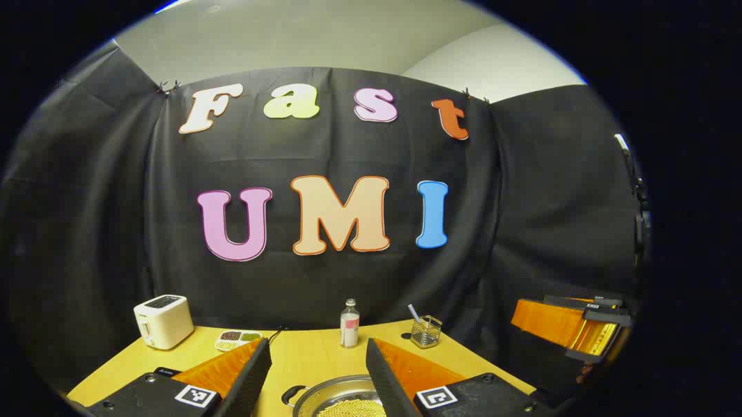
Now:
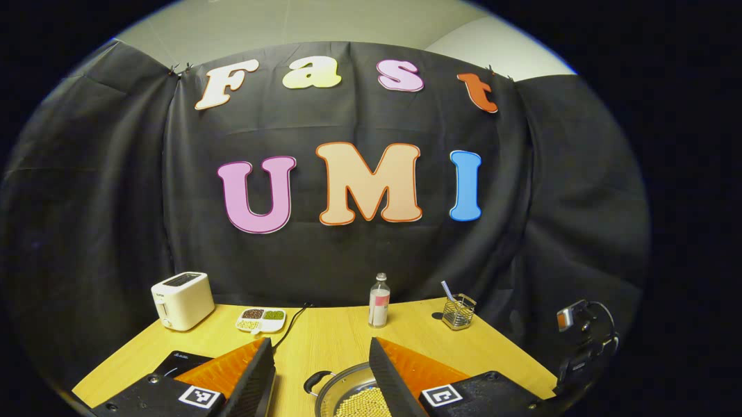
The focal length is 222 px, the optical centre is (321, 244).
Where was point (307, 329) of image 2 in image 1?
[282, 350]
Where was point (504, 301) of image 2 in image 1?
[473, 320]
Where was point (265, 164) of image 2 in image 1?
[242, 195]
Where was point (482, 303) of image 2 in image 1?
[450, 323]
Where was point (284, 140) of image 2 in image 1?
[262, 171]
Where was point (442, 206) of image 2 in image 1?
[409, 234]
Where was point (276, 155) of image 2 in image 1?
[254, 186]
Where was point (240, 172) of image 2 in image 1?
[219, 201]
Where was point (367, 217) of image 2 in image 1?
[338, 247]
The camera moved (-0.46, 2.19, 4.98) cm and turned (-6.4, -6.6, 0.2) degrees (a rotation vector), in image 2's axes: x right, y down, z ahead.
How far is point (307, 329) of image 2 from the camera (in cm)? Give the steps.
Match in image 1: (282, 350)
Lens distortion: too large to triangulate
Depth ≈ 61.8 cm
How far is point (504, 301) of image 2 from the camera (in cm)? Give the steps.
Match in image 1: (473, 320)
Lens distortion: too large to triangulate
Depth ≈ 65.9 cm
